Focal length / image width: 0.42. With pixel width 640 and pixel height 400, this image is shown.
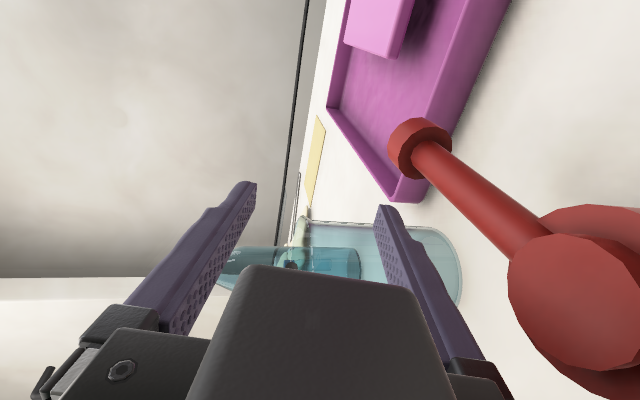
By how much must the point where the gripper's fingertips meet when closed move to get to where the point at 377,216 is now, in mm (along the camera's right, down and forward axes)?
(35, 6, -5)

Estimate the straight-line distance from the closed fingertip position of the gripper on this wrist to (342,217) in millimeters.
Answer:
363

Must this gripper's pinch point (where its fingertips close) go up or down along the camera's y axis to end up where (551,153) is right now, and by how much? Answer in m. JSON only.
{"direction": "up", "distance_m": 0.031}

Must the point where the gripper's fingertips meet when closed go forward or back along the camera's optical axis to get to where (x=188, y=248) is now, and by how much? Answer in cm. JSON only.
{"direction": "back", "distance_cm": 6.9}

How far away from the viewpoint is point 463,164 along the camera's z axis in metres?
0.121

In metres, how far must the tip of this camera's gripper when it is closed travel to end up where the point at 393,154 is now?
0.052

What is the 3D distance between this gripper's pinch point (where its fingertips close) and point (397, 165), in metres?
0.051

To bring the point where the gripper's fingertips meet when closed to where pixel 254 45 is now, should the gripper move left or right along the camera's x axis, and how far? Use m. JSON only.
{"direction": "left", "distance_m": 0.307}

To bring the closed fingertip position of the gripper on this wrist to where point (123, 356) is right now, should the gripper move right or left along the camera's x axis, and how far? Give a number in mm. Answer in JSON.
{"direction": "left", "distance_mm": 34}

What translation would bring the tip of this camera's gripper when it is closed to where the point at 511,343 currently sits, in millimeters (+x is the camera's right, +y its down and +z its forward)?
(128, 91, 18)

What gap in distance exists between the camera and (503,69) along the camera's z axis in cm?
20.5

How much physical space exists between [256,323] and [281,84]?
1.558 meters

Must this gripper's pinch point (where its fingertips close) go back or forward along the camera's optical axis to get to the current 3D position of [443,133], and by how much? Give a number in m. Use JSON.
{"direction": "back", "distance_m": 0.025}

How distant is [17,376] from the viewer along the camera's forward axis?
1.587m

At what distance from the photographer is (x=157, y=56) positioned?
1.300 meters

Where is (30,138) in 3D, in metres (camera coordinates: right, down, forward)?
(-1.408, -0.299, 1.388)

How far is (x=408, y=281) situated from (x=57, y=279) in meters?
1.940

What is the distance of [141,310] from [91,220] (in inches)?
81.48

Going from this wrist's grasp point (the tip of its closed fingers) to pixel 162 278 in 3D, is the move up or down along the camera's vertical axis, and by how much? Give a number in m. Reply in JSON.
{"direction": "down", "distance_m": 0.020}

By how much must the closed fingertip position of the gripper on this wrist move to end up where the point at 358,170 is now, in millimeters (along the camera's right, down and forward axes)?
(65, -52, 296)
